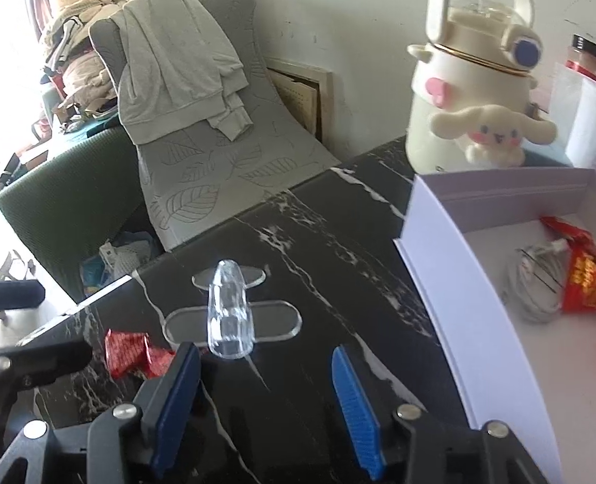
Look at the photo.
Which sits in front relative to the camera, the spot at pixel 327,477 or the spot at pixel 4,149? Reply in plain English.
Of the spot at pixel 327,477 and the spot at pixel 4,149, the one in front from the camera's view is the spot at pixel 327,477.
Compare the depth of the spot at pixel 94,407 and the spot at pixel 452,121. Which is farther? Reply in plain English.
For the spot at pixel 94,407 versus the spot at pixel 452,121, the deeper object is the spot at pixel 452,121.
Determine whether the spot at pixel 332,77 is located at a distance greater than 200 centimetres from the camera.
No.
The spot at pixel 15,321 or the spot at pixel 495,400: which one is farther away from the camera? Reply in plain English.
Of the spot at pixel 15,321 and the spot at pixel 495,400, the one farther from the camera is the spot at pixel 15,321.
